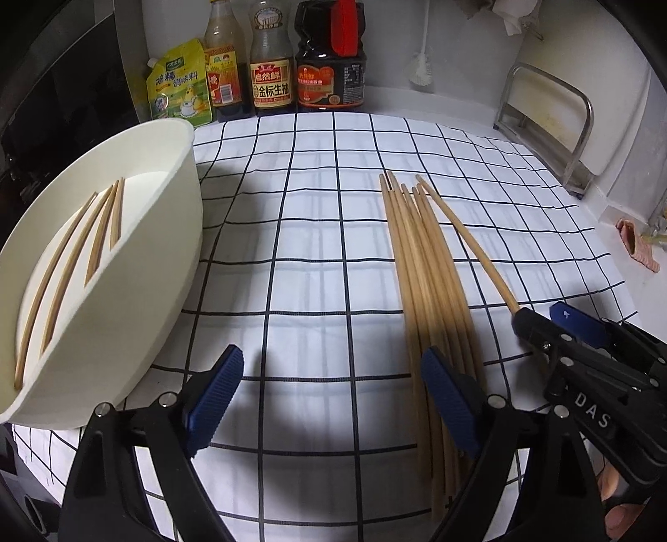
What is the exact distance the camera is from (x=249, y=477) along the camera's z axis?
9.1 centimetres

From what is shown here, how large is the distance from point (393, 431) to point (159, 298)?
0.132 meters

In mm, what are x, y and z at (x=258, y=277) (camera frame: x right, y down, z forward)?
(-48, -1, 158)

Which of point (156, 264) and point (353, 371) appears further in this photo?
point (353, 371)

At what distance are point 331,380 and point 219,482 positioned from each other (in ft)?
0.270

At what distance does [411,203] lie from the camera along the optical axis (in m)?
0.200

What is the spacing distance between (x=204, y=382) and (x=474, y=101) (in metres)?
0.559

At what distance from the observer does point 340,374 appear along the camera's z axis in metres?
0.125

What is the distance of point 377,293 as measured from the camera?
6.03 inches

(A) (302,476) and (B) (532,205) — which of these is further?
(B) (532,205)

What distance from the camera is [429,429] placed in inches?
4.19

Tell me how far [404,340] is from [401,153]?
21.4cm

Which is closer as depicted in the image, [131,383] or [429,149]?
[131,383]

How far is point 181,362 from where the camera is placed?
0.123 meters

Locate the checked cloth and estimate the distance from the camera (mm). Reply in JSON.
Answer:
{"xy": [316, 233], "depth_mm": 181}

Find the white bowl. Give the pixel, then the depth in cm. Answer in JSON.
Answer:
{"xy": [124, 292], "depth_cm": 7.7}

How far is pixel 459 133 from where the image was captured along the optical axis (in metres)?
0.279

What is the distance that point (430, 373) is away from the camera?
10.0 cm

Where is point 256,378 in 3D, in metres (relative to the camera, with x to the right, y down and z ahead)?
(-0.040, 0.051, 0.122)
